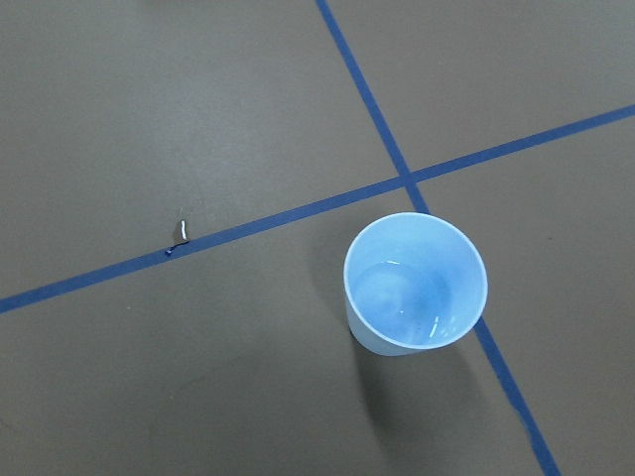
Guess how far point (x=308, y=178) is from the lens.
~36.7 centimetres
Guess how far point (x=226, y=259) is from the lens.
~33.6 centimetres
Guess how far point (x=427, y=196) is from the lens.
~36.4 centimetres
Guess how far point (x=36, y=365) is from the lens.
~30.0 centimetres
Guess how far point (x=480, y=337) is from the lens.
~32.0 centimetres
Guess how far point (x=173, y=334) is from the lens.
~31.2 centimetres
